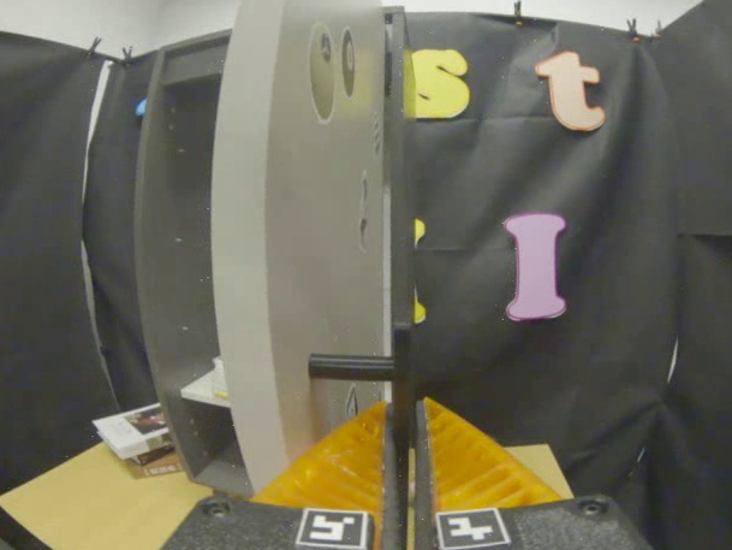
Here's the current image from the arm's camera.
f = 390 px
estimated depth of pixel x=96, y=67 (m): 0.936
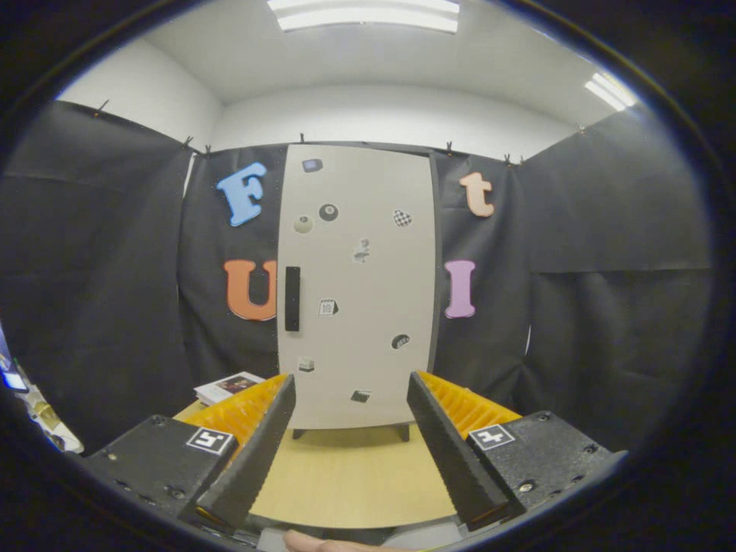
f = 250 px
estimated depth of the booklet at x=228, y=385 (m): 0.709
